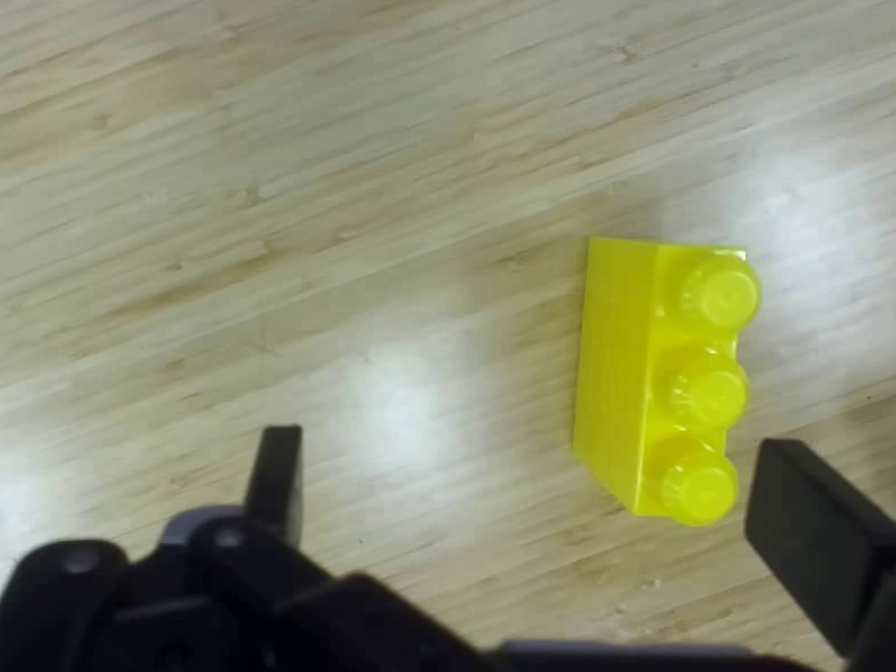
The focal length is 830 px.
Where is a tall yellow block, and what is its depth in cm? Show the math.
Pixel: (672, 293)
Opposite edges: (654, 515), (676, 245)
Size in the image = sqrt((676 - 654)^2 + (515 - 245)^2) = 271 px
Actual size: about 9.4 cm
Depth = focal length * actual size / size in the image = 830 * 9.4 / 271 = 28.8 cm
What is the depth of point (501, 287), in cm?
35.5
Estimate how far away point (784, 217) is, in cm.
35.3
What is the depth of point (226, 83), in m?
0.338
